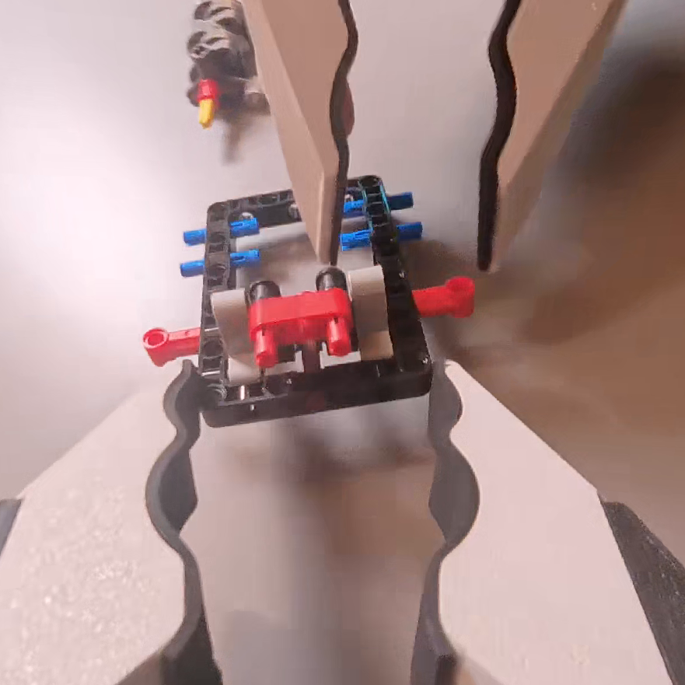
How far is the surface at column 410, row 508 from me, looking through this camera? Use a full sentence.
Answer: The scene depth at the surface at column 410, row 508 is 6.4 inches.
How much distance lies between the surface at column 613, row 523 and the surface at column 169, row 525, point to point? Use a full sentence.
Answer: The 3D distance between the surface at column 613, row 523 and the surface at column 169, row 525 comes to 2.6 inches.
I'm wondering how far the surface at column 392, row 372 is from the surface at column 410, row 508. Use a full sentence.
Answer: A straight line from the surface at column 410, row 508 to the surface at column 392, row 372 would be 1.6 inches long.
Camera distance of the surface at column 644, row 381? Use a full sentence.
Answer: The surface at column 644, row 381 has a depth from the camera of 6.8 inches.
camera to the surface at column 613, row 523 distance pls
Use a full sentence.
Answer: The range from the camera to the surface at column 613, row 523 is 3.5 inches.
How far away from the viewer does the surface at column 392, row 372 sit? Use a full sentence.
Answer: Seen from the camera, the surface at column 392, row 372 lies at a depth of 5.8 inches.
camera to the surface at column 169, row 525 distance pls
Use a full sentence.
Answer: From the lens, the surface at column 169, row 525 is about 3.8 inches away.
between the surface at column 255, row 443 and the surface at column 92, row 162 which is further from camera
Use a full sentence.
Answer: Looking at the surface at column 255, row 443 and the surface at column 92, row 162, the one further back is the surface at column 92, row 162.
